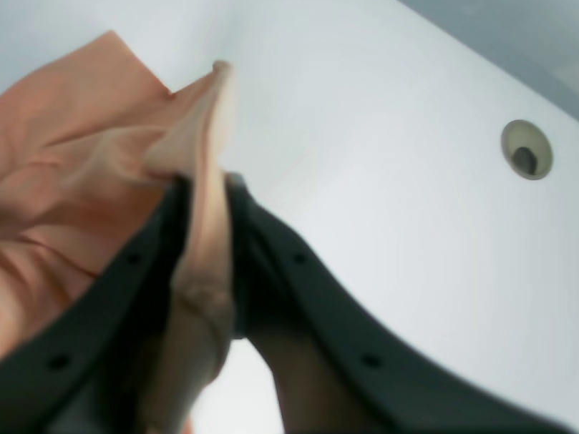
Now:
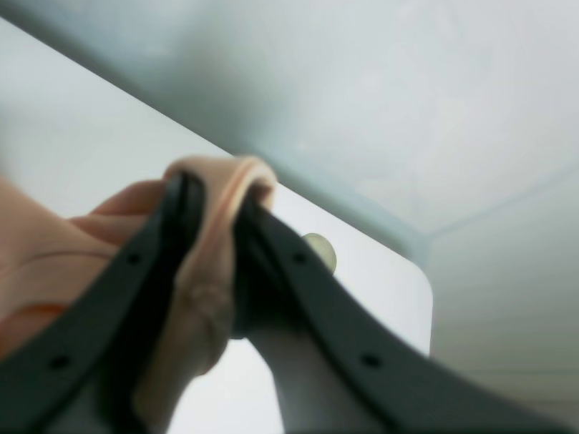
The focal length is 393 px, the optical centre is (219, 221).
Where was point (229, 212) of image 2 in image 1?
moved
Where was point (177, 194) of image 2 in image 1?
on the gripper
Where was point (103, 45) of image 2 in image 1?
out of view
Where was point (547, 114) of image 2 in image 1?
out of view
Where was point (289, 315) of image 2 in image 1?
on the gripper
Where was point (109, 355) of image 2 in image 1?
on the gripper
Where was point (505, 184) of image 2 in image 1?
out of view
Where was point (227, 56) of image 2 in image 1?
out of view
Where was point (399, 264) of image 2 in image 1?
out of view
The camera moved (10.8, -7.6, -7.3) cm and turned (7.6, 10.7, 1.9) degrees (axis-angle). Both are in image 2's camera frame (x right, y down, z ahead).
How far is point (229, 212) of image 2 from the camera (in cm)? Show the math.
Same point in image 1: it moved, so can't triangulate
Depth ≈ 10.0 cm
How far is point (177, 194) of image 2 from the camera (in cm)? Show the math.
Same point in image 1: it moves with the camera, so can't triangulate
Depth ≈ 10.6 cm
